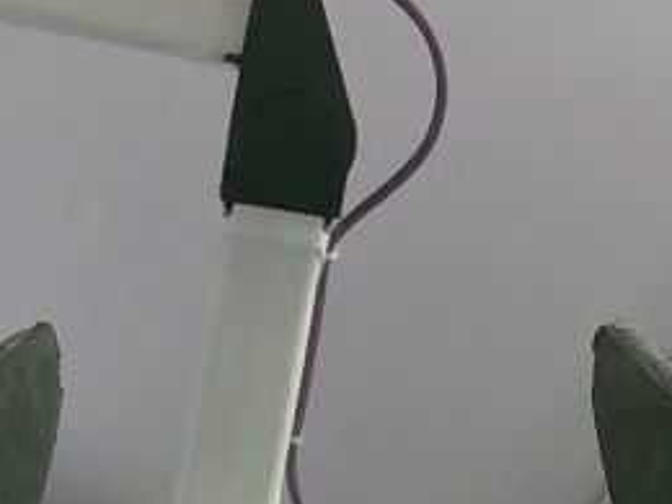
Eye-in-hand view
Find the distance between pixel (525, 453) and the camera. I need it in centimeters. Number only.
88.3

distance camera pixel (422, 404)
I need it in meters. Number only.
0.874

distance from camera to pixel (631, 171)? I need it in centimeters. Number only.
87.2

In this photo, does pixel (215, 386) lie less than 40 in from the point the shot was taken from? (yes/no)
Yes.

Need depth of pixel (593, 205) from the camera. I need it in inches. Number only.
34.3

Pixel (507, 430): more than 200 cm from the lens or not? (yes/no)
No.

